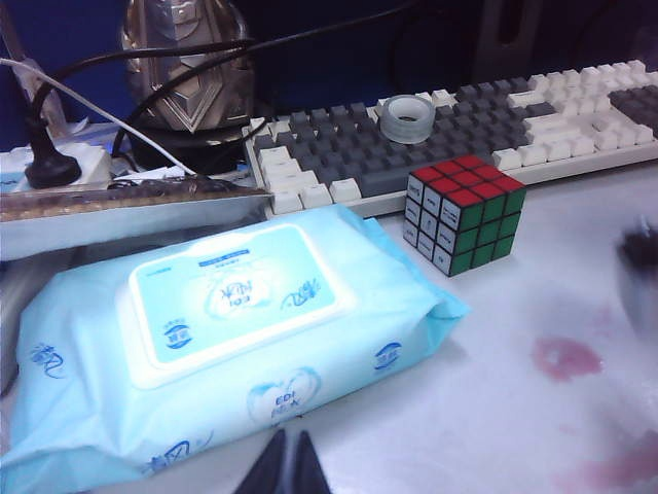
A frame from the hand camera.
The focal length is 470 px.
Operator: With pixel x growing to the right, is the tape roll at pixel (405, 126)'s x-coordinate smaller or larger than the gripper's in the camera image?
A: larger B: smaller
Robot: A
Operator: Would a person facing the camera need to reach to their left to get the keyboard at pixel (551, 126)?
A: no B: yes
Robot: B
